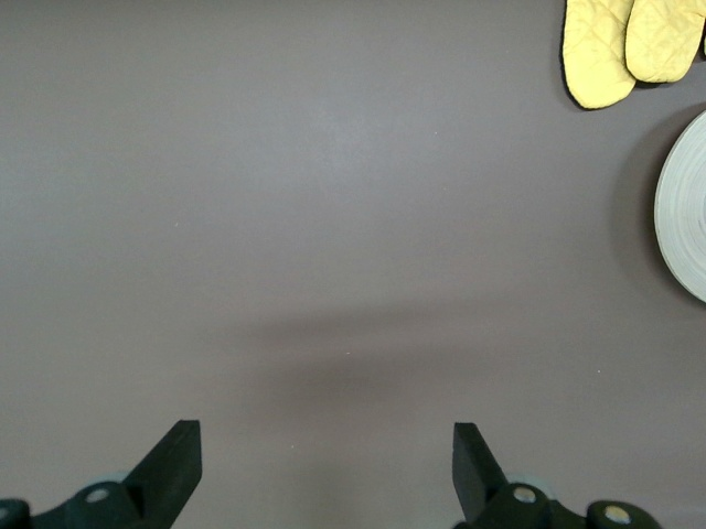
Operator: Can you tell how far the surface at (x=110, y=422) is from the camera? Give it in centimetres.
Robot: Approximately 62.3 centimetres.
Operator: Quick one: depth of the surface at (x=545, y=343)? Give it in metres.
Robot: 0.608 metres or so.
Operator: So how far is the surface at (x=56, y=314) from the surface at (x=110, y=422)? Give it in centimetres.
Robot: Roughly 17.5 centimetres.
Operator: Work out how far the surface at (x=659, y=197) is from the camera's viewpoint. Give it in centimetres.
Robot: About 54.6 centimetres.
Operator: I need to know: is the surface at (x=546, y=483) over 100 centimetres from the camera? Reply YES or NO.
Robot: NO
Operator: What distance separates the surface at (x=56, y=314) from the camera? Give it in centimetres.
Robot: 60.0 centimetres or so.
